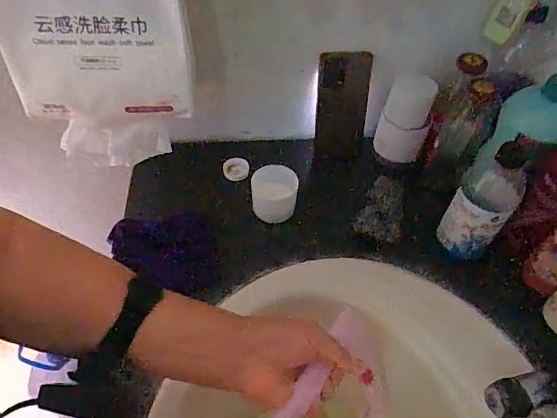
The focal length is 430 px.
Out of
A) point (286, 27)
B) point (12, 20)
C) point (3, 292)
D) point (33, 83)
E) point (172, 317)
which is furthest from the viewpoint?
point (286, 27)

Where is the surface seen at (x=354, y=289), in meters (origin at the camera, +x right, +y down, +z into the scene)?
(0.096, 0.103, 0.543)

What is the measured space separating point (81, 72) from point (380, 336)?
0.48 meters

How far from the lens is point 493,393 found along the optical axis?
0.36m

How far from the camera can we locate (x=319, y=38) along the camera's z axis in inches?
23.15

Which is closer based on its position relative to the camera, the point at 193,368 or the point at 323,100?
the point at 193,368

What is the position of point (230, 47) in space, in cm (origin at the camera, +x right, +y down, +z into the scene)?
(-6.8, -23.2, 61.0)

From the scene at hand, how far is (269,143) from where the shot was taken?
72.7 centimetres

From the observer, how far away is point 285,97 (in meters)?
0.68

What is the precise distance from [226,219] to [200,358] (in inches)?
11.46

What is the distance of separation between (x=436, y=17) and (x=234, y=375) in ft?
1.71

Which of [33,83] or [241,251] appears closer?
[33,83]

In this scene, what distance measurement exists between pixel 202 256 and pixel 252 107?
0.26m

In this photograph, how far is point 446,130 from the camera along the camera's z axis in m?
0.62

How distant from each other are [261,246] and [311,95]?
0.25 m

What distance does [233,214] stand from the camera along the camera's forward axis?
0.61 meters

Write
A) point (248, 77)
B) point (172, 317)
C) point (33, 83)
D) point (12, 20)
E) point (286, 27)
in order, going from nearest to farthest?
1. point (172, 317)
2. point (12, 20)
3. point (33, 83)
4. point (286, 27)
5. point (248, 77)

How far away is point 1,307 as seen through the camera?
0.975 feet

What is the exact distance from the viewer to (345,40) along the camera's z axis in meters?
0.59

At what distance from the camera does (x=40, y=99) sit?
517mm

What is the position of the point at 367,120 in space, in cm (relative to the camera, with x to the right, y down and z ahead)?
(14.5, -14.4, 68.7)

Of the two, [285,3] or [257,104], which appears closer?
[285,3]

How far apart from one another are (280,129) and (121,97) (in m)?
0.27
